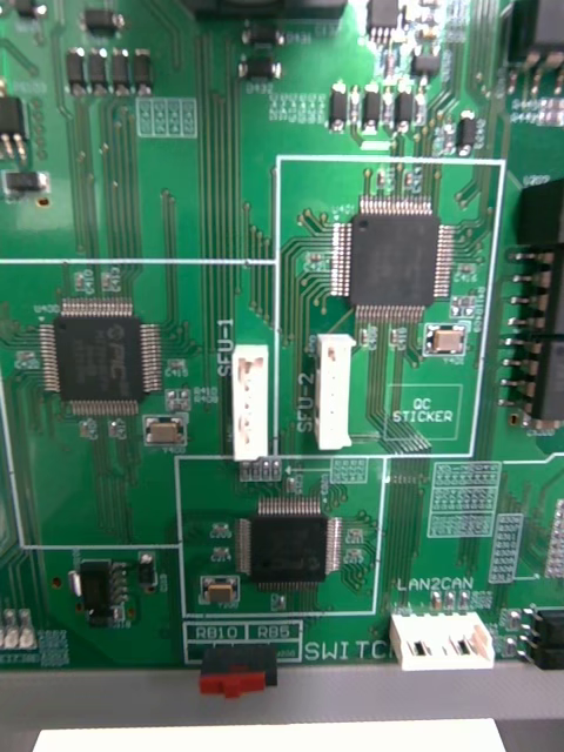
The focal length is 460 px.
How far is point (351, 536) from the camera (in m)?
0.06
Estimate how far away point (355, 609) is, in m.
0.06
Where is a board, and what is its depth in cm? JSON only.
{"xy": [199, 207], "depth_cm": 5.1}
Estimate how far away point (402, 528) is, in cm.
6.1
